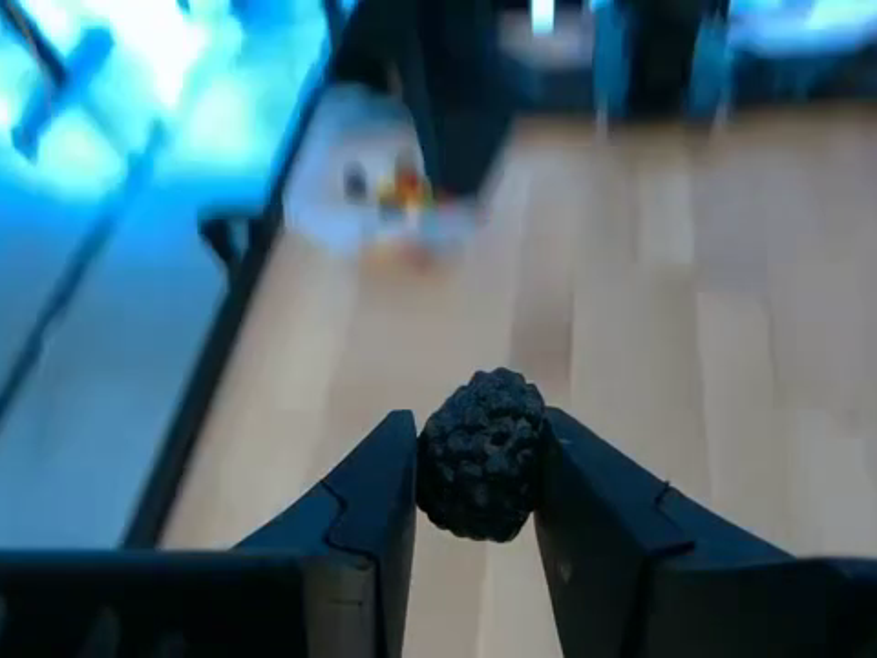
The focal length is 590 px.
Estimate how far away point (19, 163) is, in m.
2.350
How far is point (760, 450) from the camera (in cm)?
39.0
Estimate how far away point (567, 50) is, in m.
0.636
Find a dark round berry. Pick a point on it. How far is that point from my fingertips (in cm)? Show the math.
Where the fingertips would meet: at (477, 439), depth: about 11.0 cm
Dark round berry: at (486, 432), depth: about 9.7 cm
Ahead = object depth - fingertip depth = 9.7 - 11.0 = -1.3 cm
Right of the fingertips: about 0.1 cm
Down from the fingertips: about -0.3 cm
Distance = sqrt(ahead^2 + right^2 + down^2) = sqrt((-1.3)^2 + 0.1^2 + (-0.3)^2) = 1.3 cm
